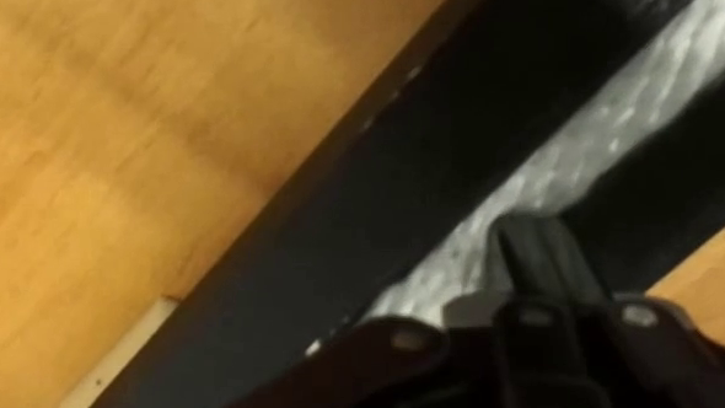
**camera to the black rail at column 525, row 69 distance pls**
5.8 inches

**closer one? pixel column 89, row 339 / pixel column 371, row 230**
pixel column 371, row 230

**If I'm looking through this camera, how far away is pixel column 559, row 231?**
6.3 inches

